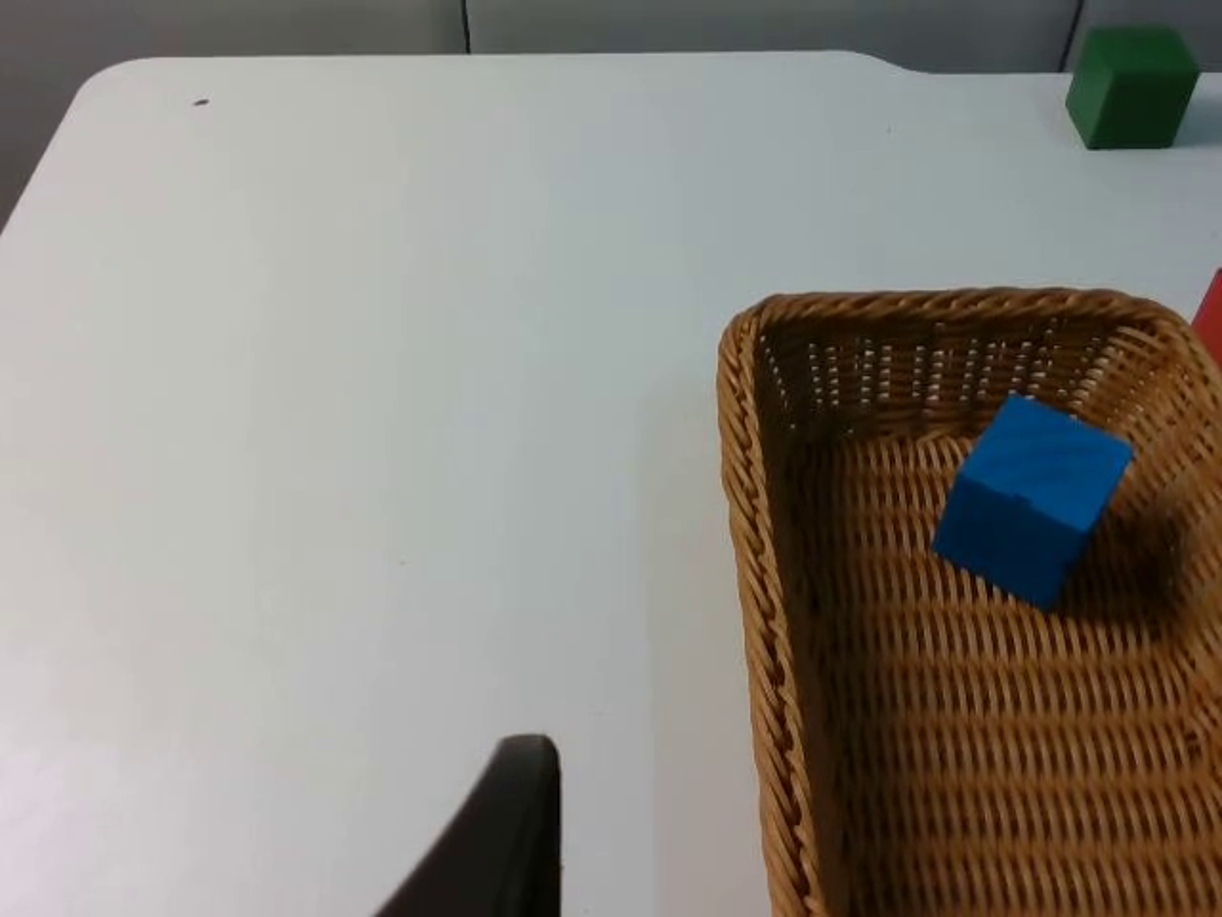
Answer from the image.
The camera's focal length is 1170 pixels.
physical length of the blue cube at <1033, 488> - 7.0 centimeters.
